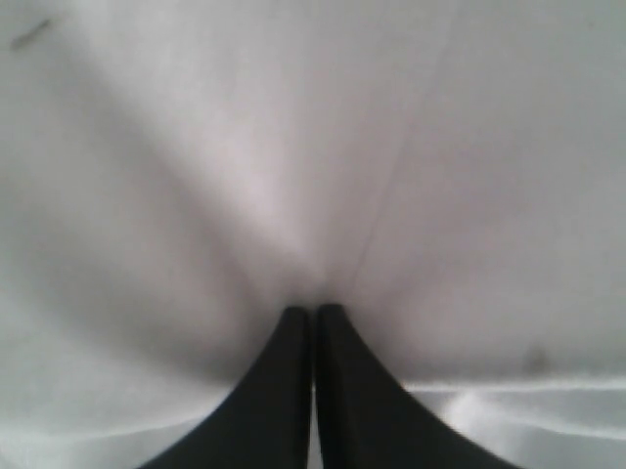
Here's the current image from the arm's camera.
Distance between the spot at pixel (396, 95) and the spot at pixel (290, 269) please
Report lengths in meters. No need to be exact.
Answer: 0.05 meters
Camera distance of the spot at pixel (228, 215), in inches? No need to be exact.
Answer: 4 inches
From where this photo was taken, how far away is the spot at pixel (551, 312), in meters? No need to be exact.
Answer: 0.11 meters
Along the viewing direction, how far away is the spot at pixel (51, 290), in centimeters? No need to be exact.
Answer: 11 centimeters
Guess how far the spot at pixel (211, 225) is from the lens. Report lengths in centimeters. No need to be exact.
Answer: 11 centimeters
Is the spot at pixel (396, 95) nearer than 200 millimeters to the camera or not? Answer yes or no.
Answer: Yes
